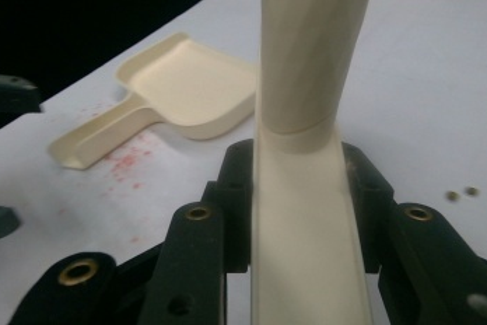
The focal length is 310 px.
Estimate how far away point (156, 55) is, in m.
0.338
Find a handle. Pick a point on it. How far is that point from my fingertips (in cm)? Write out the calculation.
Where the fingertips would meet: at (290, 174), depth ~ 11.2 cm
Handle: at (91, 140), depth ~ 23.7 cm
Forward = object depth - fingertip depth = 23.7 - 11.2 = 12.5 cm
Right of the fingertips ~ -14.6 cm
Down from the fingertips ~ -1.9 cm
Distance = sqrt(forward**2 + right**2 + down**2) = sqrt(12.5**2 + (-14.6)**2 + (-1.9)**2) = 19.3 cm
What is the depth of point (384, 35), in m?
0.284
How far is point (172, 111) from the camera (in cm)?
27.0
